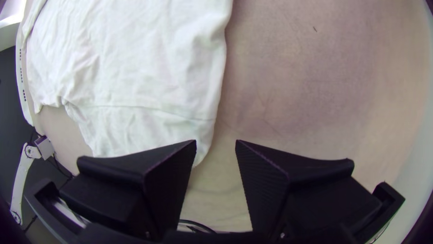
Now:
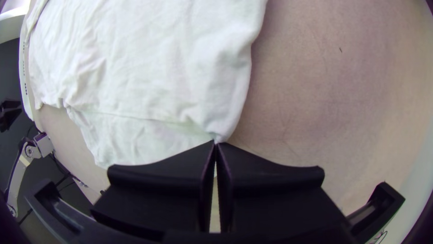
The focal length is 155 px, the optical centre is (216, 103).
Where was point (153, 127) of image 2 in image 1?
[142, 114]
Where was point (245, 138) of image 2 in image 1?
[227, 119]
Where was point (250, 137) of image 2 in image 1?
[232, 118]
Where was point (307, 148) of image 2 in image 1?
[291, 128]
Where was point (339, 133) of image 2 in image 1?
[323, 112]
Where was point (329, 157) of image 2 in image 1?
[315, 137]
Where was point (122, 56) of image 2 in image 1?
[114, 51]
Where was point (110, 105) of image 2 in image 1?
[104, 97]
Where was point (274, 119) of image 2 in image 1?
[253, 99]
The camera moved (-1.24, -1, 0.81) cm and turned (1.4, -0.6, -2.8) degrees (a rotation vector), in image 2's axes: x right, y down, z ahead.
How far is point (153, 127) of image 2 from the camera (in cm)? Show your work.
In image 1: (142, 114)
Lens distortion: too large to triangulate
Depth ≈ 11.7 cm
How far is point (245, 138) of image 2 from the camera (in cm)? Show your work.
In image 1: (227, 119)
Lens distortion: small
Without the rotation = (227, 119) rotated by (-1.4, 0.6, 2.8) degrees = (228, 123)
Shift in x = 228 − 245 = -17 px
Pixels from centre = 228 − 216 = 12 px
Depth = (focal length × move right − pixels from centre × move ahead) / shift = (155 × (-1.24) − 12 × 0.81) / (-17) = (-192.2 − 9.72) / (-17) = -201.92 / (-17) = 11.9 cm
